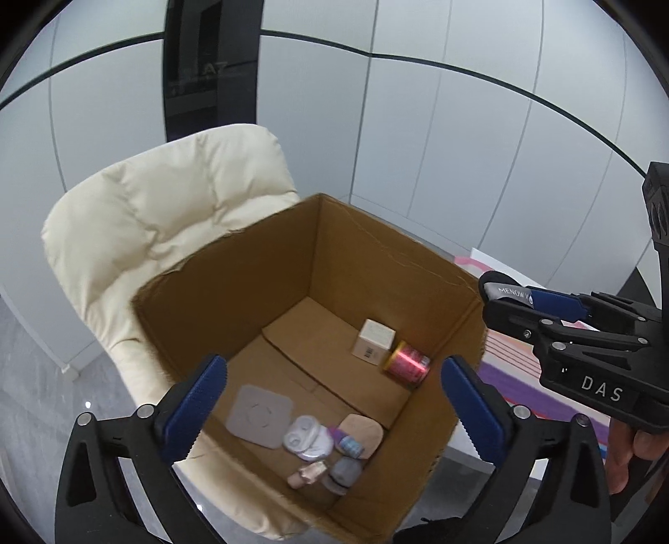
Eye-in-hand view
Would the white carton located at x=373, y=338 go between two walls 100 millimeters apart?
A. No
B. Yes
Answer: B.
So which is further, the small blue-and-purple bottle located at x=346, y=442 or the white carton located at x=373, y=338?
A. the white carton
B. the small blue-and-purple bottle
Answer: A.
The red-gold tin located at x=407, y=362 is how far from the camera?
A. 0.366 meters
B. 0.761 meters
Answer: A.
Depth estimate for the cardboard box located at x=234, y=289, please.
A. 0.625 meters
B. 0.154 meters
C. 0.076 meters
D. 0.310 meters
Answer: D.
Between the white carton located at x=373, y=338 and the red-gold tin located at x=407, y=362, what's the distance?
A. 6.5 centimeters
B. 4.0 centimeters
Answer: A.
